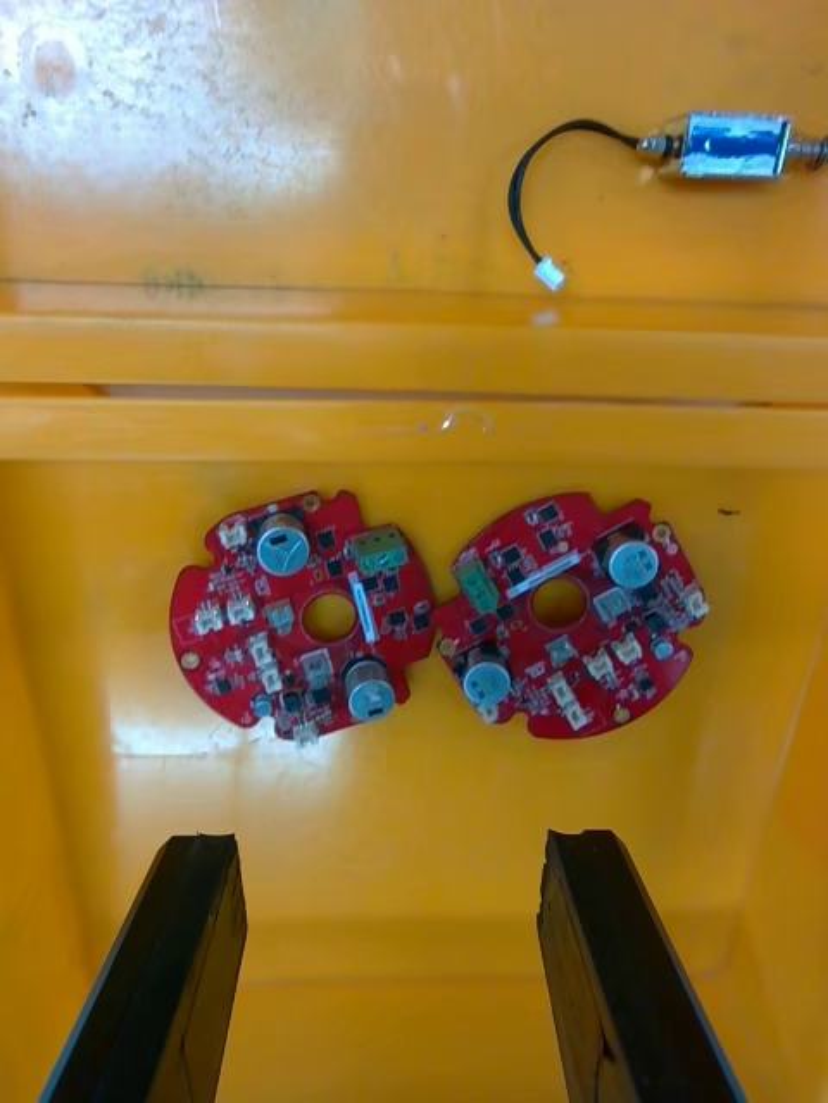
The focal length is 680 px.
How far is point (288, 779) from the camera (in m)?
0.273
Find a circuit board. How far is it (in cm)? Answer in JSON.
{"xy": [637, 588], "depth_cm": 23.6}
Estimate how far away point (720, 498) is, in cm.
23.6
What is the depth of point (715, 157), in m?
0.184
